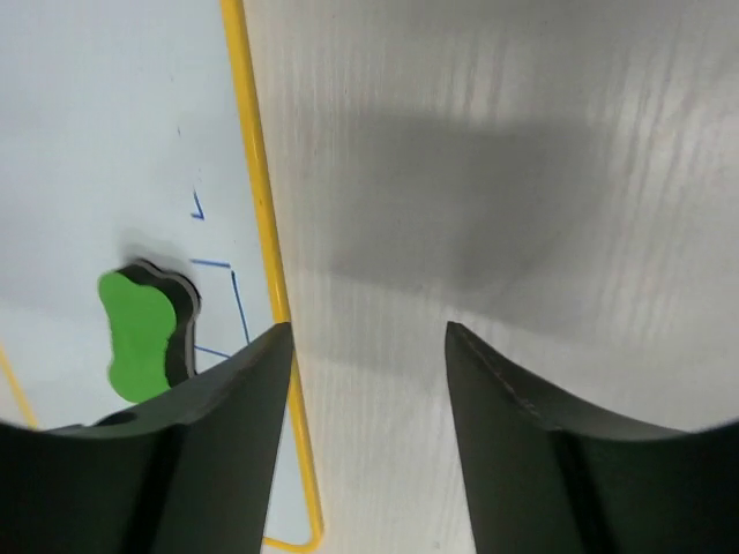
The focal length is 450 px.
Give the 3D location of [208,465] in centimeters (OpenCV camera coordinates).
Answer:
(-2.7, 3.1, 7.5)

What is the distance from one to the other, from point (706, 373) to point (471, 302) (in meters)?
0.079

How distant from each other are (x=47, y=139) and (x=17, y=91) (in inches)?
0.85

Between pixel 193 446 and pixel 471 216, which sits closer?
pixel 193 446

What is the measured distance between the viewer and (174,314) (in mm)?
189

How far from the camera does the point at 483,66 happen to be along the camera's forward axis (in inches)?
5.19

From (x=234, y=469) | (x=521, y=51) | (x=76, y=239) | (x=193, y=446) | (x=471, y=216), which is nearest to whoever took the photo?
(x=193, y=446)

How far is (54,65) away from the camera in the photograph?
0.592 ft

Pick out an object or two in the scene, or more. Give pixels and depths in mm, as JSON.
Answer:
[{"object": "eraser", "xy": [139, 331], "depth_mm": 200}]

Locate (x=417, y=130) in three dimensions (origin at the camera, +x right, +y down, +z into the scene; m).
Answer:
(0.015, -0.049, 0.145)

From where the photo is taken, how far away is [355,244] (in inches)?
6.62

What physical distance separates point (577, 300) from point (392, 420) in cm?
9.3

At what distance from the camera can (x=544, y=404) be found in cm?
8.4

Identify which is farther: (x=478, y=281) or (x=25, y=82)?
(x=25, y=82)

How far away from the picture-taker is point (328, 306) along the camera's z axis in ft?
0.599

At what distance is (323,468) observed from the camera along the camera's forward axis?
8.72 inches

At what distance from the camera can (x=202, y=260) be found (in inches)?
7.64

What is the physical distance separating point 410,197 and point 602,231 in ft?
0.203
